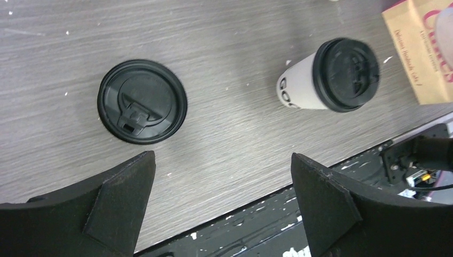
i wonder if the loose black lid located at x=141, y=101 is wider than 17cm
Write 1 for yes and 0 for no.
0
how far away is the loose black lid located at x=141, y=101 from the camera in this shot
25.6cm
